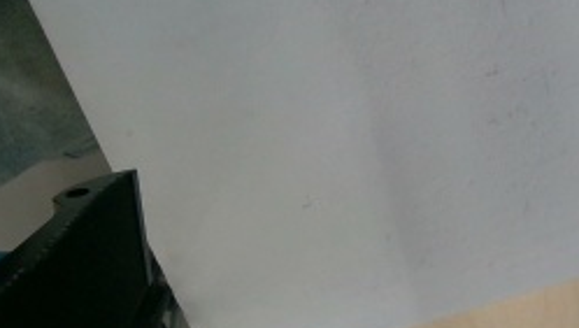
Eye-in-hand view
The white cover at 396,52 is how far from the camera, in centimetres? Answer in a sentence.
The distance from the camera to the white cover at 396,52 is 27 centimetres.
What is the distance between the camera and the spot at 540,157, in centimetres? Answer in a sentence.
From where the picture was taken, the spot at 540,157 is about 28 centimetres away.
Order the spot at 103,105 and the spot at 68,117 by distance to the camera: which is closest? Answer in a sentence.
Looking at the spot at 103,105 and the spot at 68,117, what sits nearer the lens is the spot at 103,105.
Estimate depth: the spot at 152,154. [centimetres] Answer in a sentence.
From the viewpoint of this photo, the spot at 152,154 is 29 centimetres away.
